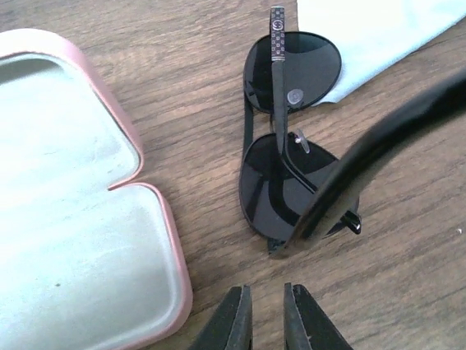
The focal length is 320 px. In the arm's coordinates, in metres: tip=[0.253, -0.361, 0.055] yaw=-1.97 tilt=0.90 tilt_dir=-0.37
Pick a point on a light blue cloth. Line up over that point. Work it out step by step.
Light blue cloth: pixel (376, 25)
Spot straight below the gripper: (272, 317)
Error right in the picture ≈ 0.069 m
Error up in the picture ≈ 0.170 m
Picture right, in the arm's axes = (cos(yaw), sin(yaw)) = (cos(-1.97), sin(-1.97)) = (-0.389, -0.921)
Picture up, in the arm's axes = (-sin(yaw), cos(yaw)) = (0.921, -0.389)
Move = error right × picture right + error up × picture up = 0.069 × (-0.389, -0.921) + 0.170 × (0.921, -0.389) = (0.130, -0.130) m
Goal = tip + move = (0.253, -0.361) + (0.130, -0.130) = (0.383, -0.491) m
Length of the move = √(0.130² + (-0.130)²) = 0.184 m
Already lined up (within 0.02 m)? 0.184 ≥ 0.02, so no
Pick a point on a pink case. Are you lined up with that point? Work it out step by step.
Pink case: pixel (95, 287)
Spot straight below the gripper: (272, 317)
Error right in the picture ≈ -0.079 m
Error up in the picture ≈ 0.013 m
Picture right, in the arm's axes = (cos(yaw), sin(yaw)) = (cos(-1.97), sin(-1.97)) = (-0.389, -0.921)
Picture up, in the arm's axes = (-sin(yaw), cos(yaw)) = (0.921, -0.389)
Move = error right × picture right + error up × picture up = -0.079 × (-0.389, -0.921) + 0.013 × (0.921, -0.389) = (0.043, 0.068) m
Goal = tip + move = (0.253, -0.361) + (0.043, 0.068) = (0.296, -0.293) m
Length of the move = √(0.043² + 0.068²) = 0.080 m
Lined up (within 0.02 m)? 0.080 ≥ 0.02, so no
